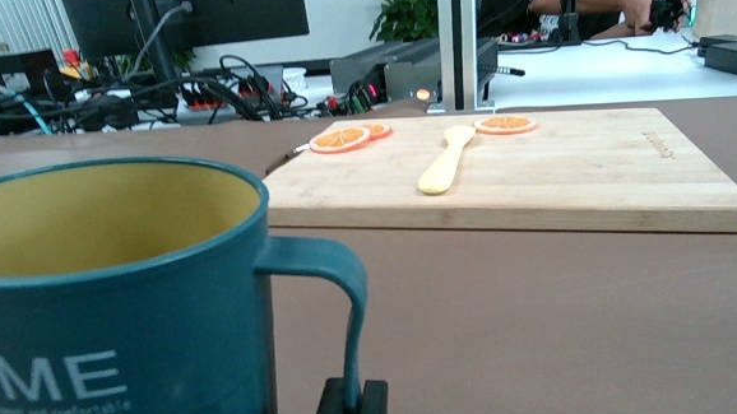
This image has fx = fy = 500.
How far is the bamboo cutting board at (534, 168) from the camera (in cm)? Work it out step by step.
Real span ≈ 32.2 cm
Opposite edges: (285, 165), (721, 171)
Span in the image = sqrt((721 - 285)^2 + (171 - 165)^2) = 436 px
Depth = focal length * real span / span in the image = 500 * 32.2 / 436 = 36.9 cm
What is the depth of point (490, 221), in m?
0.312
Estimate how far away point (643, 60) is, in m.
0.844
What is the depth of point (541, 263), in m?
0.273
